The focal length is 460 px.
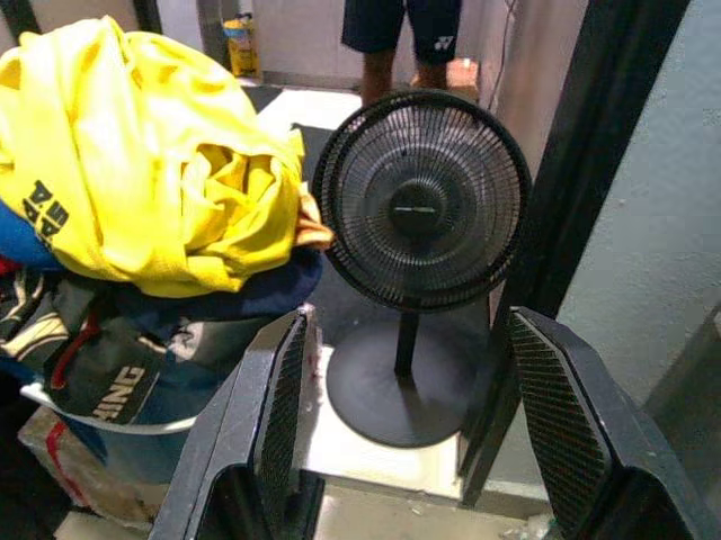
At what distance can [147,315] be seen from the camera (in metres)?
0.373

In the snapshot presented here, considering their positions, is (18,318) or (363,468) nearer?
(18,318)

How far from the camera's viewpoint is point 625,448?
0.068 metres

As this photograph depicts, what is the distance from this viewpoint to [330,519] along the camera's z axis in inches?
31.44

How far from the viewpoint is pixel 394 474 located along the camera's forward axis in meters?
0.826

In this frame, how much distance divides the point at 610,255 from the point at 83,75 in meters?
0.495

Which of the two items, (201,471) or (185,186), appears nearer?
(201,471)

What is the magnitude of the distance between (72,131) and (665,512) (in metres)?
0.398

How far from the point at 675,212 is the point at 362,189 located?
1.335 feet

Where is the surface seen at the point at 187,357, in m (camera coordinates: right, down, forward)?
(-0.152, 0.083, 0.396)

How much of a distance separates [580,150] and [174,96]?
15.09 inches

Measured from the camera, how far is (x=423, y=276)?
0.719 metres

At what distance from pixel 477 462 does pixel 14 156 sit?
0.727 m

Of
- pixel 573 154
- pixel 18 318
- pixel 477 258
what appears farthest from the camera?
pixel 477 258

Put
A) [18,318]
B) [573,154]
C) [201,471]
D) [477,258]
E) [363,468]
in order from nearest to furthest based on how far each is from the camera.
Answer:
1. [201,471]
2. [18,318]
3. [573,154]
4. [477,258]
5. [363,468]

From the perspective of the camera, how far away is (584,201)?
426 millimetres

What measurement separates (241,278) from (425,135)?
38.6 cm

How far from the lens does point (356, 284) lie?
74.6 cm

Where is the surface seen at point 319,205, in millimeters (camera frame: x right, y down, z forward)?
(-64, -88, 702)

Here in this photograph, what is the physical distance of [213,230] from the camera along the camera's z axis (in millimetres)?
367

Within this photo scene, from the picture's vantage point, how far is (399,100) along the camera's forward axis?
2.130 feet

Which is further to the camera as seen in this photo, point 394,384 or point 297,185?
point 394,384

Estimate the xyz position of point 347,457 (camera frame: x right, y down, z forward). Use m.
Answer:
(-0.024, 0.364, 0.841)
